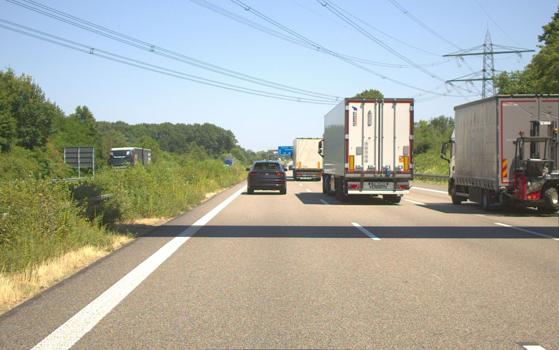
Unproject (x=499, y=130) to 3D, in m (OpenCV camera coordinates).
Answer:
(7.05, -1.29, 31.76)

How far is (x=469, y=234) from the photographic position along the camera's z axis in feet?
72.2

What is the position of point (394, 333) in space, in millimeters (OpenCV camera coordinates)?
(1064, 1463, 9102)

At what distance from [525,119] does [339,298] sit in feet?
64.1

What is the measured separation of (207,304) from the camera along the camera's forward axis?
11.1m

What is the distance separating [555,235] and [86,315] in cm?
1407

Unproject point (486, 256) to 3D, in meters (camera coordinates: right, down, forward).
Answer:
(3.55, 1.43, 16.92)

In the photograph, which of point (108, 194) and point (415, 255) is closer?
point (415, 255)

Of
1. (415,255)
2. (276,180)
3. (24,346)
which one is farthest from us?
(276,180)

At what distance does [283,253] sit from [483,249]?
384cm

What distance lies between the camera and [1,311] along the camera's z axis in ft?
33.8

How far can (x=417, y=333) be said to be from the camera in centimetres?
907

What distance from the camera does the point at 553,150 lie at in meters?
29.2

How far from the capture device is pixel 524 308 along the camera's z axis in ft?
35.4

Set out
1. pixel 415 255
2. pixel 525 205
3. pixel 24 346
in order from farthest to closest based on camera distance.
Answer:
pixel 525 205 > pixel 415 255 > pixel 24 346

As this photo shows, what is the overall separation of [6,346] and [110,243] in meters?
9.24

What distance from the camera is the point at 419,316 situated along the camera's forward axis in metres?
10.3

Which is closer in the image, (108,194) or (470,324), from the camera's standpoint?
(470,324)

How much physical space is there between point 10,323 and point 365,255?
27.5 ft

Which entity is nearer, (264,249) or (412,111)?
(264,249)

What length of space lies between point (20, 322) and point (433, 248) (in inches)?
406

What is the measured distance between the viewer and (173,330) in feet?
29.9

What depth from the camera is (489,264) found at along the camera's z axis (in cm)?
1565
